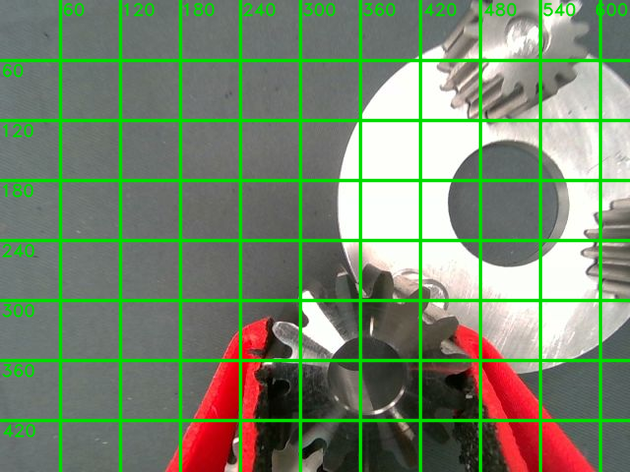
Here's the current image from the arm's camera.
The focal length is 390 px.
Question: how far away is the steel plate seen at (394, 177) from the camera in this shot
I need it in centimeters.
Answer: 15.4

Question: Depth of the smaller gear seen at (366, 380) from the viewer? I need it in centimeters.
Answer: 7.4

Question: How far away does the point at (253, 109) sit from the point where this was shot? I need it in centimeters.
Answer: 15.7

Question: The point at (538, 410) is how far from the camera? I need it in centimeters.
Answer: 6.8

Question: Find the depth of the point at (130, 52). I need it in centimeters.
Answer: 15.5

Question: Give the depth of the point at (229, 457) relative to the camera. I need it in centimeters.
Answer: 7.3

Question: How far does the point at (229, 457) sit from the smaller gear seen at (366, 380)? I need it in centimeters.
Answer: 3.0

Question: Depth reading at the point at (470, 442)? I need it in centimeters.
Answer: 7.4

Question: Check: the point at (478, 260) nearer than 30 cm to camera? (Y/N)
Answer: Y

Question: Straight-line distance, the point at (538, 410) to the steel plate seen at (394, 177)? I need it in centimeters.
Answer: 10.3

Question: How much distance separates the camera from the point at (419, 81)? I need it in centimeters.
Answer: 15.4

